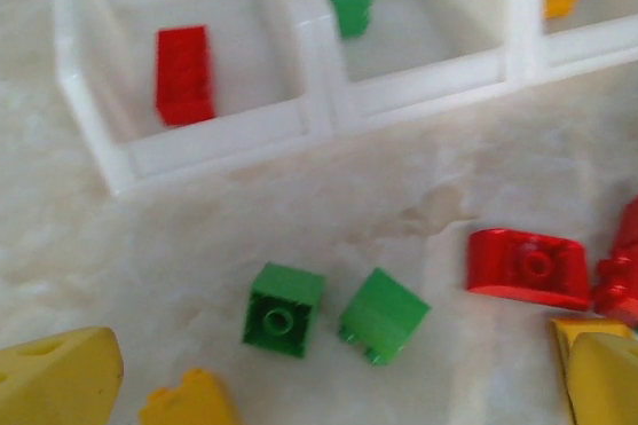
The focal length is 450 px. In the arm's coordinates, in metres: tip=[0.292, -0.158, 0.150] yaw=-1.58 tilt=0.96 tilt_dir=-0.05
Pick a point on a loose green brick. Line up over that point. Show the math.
Loose green brick: pixel (283, 307)
Where the gripper would land: (323, 401)
Offset right in the picture ≈ -0.020 m
Offset up in the picture ≈ 0.038 m
Picture right, in the arm's axes = (cos(yaw), sin(yaw)) = (cos(-1.58), sin(-1.58)) = (-0.009, -1.000)
Picture up, in the arm's axes = (-sin(yaw), cos(yaw)) = (1.000, -0.009)
Move = offset right × picture right + offset up × picture up = -0.020 × (-0.009, -1.000) + 0.038 × (1.000, -0.009) = (0.038, 0.020) m
Target = tip + move = (0.292, -0.158) + (0.038, 0.020) = (0.330, -0.138) m
Length of the move = √(0.038² + 0.020²) = 0.043 m
Lined up to begin with (within 0.02 m)? 0.043 ≥ 0.02, so no
